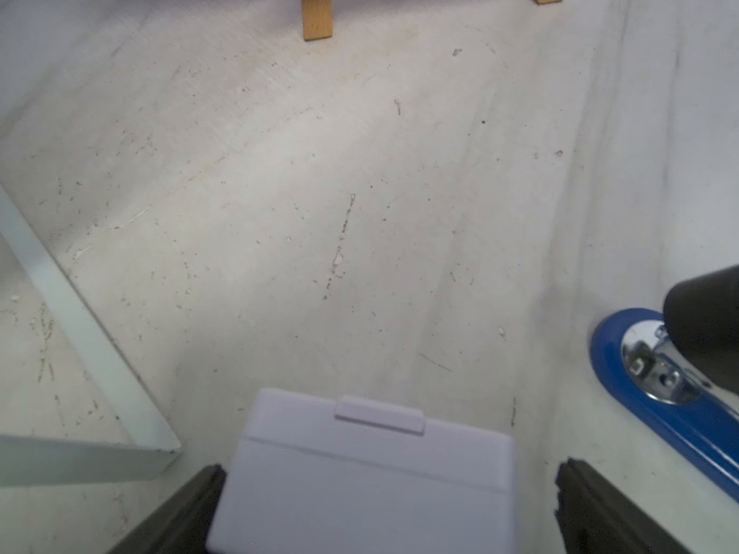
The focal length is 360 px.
Tell me how far into the scene the surface at x=218, y=16 sits, measured from the camera. Measure in centimeters. Round it. -> ~26 cm
How far away does the surface at x=448, y=488 sit from the point where this was shot? Measure in centimeters. Round it. -> ~7 cm
Which lies at a shorter distance from the camera: the surface at x=124, y=346 or the surface at x=42, y=237? -> The surface at x=124, y=346
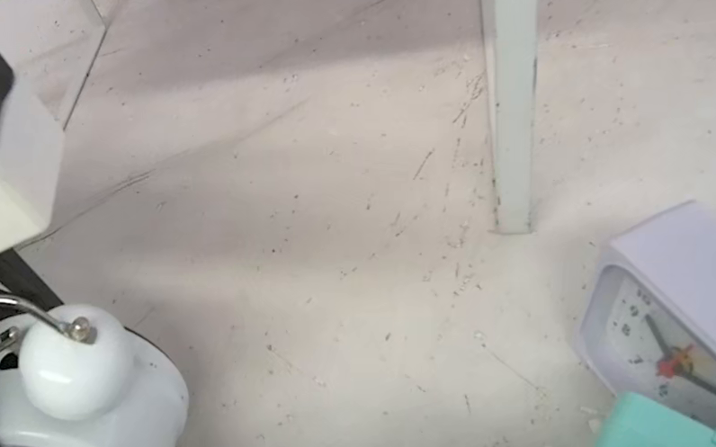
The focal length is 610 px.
Tell me how far into the scene the surface at x=436, y=232 sits, measured from the camera. Measure in centimeters. Round it. -> ~30 cm
How far away does the surface at x=563, y=253 sit from the point where this was shot? Measure in centimeters. Round it. -> ~28 cm
Which lies at a shorter distance from the camera: the surface at x=606, y=40 or the surface at x=338, y=13? -> The surface at x=606, y=40
